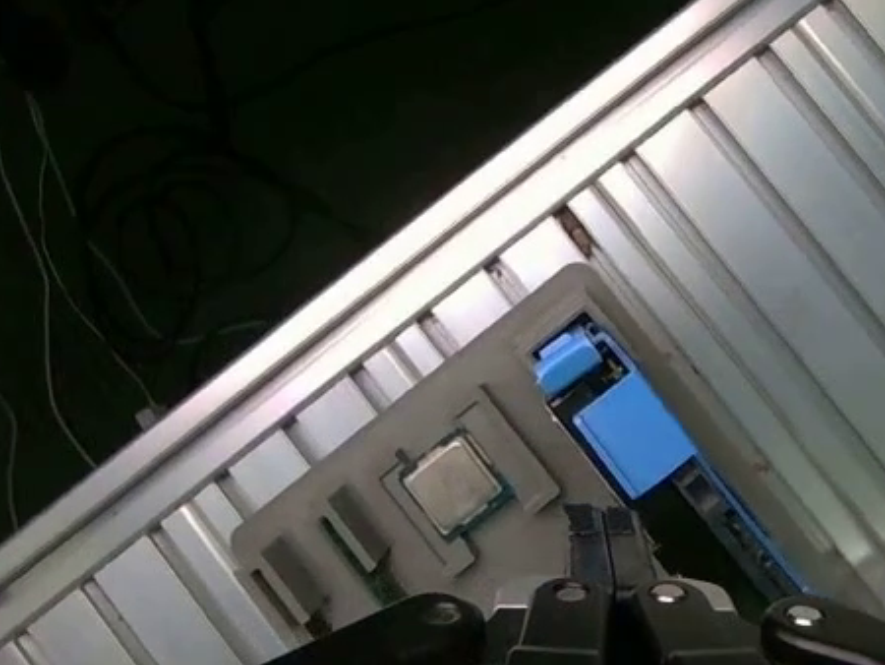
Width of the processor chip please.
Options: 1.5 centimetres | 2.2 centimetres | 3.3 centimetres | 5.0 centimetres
3.3 centimetres
